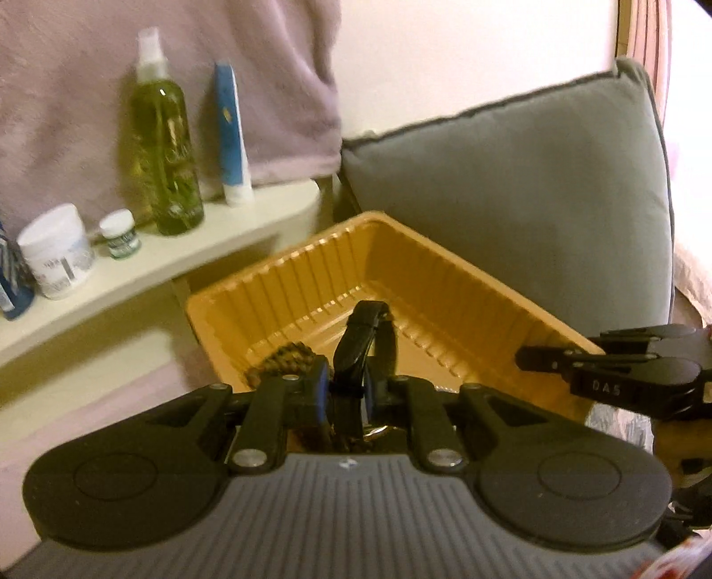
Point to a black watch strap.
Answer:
(361,339)

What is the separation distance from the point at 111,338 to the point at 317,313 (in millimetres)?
225

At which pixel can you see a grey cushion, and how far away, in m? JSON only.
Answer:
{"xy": [534, 201], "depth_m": 0.250}

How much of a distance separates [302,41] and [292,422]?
13.16 inches

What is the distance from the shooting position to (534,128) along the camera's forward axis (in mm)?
242

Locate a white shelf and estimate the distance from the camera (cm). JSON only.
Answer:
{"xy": [178, 254], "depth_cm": 23.6}

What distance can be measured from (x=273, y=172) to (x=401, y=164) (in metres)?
0.130

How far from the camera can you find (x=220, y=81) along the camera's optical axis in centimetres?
23.5

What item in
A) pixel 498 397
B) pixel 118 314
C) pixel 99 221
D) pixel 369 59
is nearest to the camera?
pixel 498 397

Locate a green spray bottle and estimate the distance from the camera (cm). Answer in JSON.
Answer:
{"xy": [167, 147], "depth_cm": 21.3}

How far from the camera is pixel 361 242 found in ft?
1.030

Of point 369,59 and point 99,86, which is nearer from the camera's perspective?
point 99,86

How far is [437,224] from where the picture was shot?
30.7 cm

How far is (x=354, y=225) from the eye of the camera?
30.1cm

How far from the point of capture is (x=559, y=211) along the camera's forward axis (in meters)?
0.242

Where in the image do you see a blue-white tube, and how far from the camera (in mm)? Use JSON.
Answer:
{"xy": [232, 134], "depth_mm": 253}

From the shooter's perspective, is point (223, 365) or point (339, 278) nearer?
point (223, 365)

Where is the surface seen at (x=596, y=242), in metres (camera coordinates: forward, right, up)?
(0.232, 0.220, 0.037)

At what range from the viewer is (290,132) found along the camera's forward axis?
317 millimetres

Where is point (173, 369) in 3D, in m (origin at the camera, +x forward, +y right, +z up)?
(0.258, -0.153, -0.076)

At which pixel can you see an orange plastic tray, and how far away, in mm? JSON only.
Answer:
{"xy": [445, 285], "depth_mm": 268}

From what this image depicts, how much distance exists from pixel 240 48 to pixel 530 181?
0.930 ft

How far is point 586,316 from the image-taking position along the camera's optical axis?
253mm
